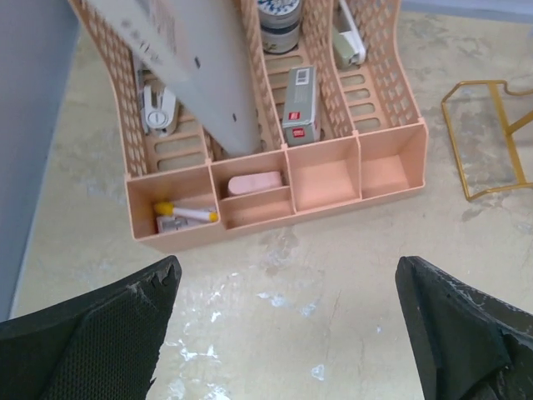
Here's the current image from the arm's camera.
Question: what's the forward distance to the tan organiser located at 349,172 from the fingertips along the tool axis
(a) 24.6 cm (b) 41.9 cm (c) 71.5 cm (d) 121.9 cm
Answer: (a)

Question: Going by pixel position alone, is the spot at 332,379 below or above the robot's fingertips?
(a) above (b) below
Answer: (b)

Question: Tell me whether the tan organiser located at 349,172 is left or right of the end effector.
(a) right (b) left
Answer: (a)

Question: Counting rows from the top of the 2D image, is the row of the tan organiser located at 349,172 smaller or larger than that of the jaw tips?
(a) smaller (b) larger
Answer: (a)

